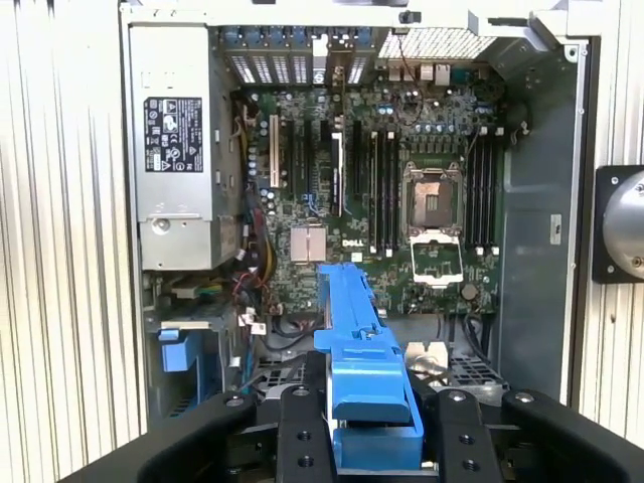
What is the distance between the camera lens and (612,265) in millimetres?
541

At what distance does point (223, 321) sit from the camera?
15.99 inches

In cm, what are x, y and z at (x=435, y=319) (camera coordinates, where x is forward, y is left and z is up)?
(53.2, -15.2, -9.7)

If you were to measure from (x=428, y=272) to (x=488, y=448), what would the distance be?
1.453 feet

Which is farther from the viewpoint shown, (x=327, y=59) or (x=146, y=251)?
(x=327, y=59)

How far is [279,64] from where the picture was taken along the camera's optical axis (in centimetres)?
41.8

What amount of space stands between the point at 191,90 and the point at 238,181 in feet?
0.472

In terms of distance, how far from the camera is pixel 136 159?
34.8 centimetres

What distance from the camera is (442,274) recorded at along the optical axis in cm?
51.6

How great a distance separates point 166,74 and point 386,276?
33.4 cm

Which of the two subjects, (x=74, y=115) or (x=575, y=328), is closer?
(x=575, y=328)

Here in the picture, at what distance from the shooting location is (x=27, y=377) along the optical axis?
0.542 metres

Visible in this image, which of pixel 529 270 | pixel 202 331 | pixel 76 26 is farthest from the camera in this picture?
pixel 76 26

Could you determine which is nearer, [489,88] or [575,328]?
[575,328]

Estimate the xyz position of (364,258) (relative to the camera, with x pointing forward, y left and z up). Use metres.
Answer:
(0.511, -0.055, -0.014)

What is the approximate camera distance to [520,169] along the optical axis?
475 millimetres

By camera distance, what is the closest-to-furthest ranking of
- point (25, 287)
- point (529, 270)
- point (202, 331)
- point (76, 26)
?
point (202, 331)
point (529, 270)
point (76, 26)
point (25, 287)

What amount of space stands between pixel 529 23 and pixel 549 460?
383 mm

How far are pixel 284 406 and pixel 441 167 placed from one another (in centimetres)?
45.2

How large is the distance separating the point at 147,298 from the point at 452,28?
14.52 inches

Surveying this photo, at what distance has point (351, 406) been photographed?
106 millimetres

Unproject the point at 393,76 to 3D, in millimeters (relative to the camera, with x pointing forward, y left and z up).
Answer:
(476, -87, 204)

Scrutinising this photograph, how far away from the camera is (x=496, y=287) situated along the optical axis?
52.1 cm
